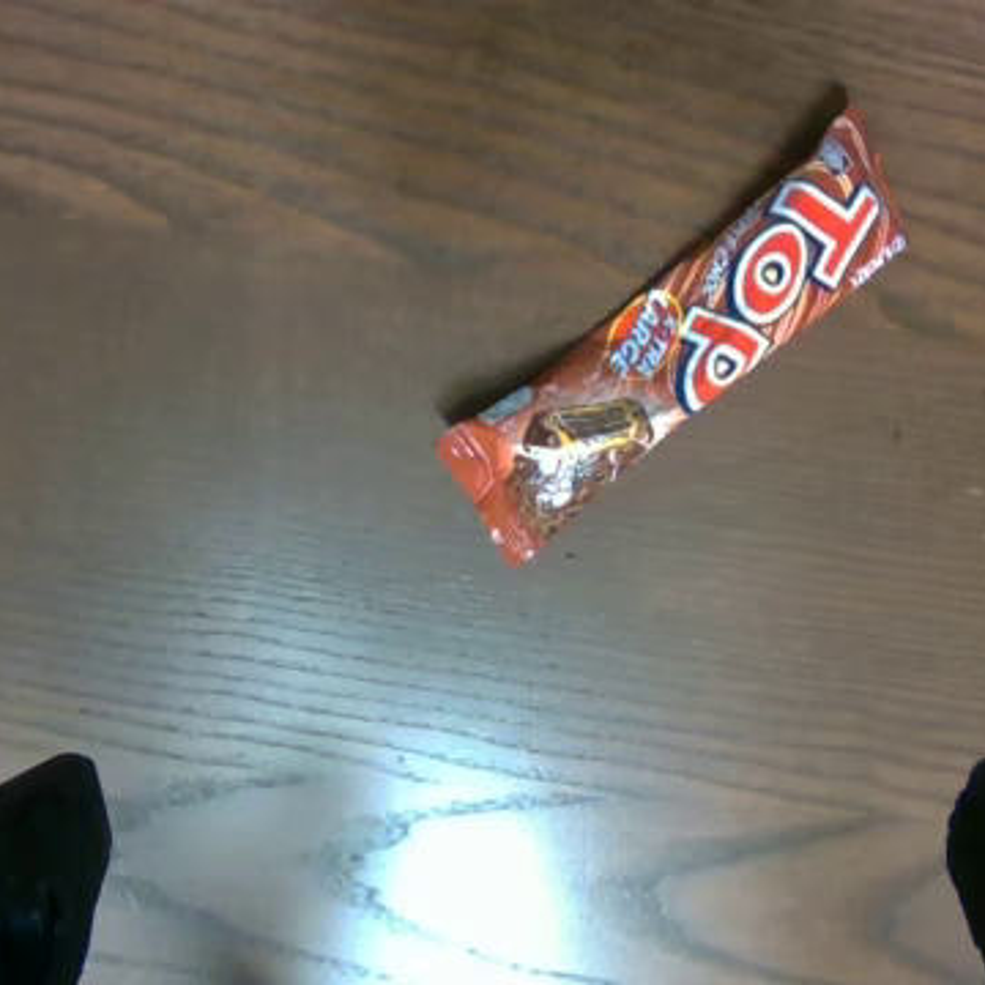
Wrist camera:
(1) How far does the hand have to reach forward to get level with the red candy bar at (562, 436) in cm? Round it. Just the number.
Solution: 19
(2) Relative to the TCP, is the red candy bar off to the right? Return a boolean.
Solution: True
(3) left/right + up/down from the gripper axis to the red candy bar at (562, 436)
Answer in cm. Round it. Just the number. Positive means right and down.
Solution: [1, 4]
